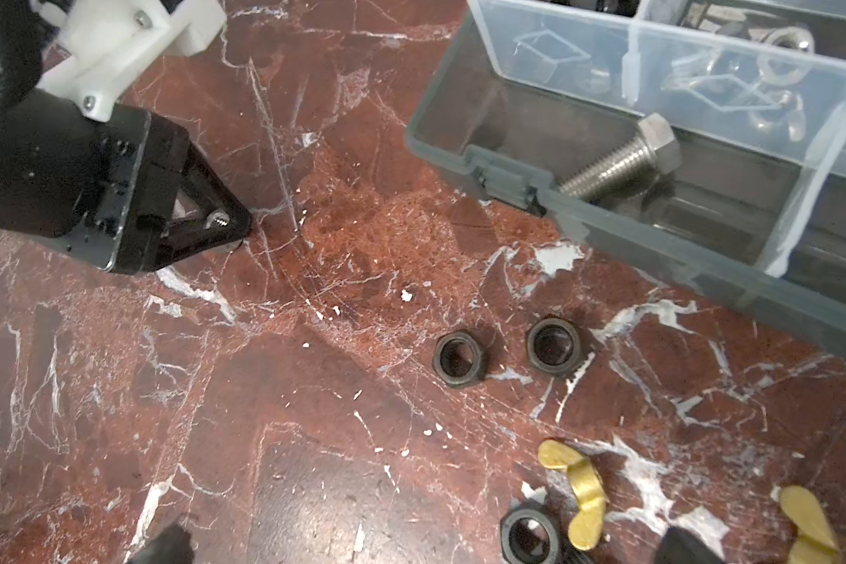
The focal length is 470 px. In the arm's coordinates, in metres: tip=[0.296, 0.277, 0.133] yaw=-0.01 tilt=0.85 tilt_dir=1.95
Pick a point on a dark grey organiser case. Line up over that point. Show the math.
Dark grey organiser case: at (705, 267)
Where the gripper would land: (524, 489)
Offset right in the image ≈ 0.073 m
Offset up in the image ≈ 0.071 m
Image right, in the arm's axes = (cos(yaw), sin(yaw)) = (cos(-0.01), sin(-0.01)) = (1.000, -0.010)
Image up, in the arm's axes = (-sin(yaw), cos(yaw)) = (0.010, 1.000)
Move = offset right * image right + offset up * image up = 0.073 * (1.000, -0.010) + 0.071 * (0.010, 1.000) = (0.074, 0.070) m
Goal = tip + move = (0.296, 0.277) + (0.074, 0.070) = (0.370, 0.347) m
Distance to move = sqrt(0.074^2 + 0.070^2) = 0.102 m
Lined up before the move (within 0.02 m)? 0.102 >= 0.02, so no
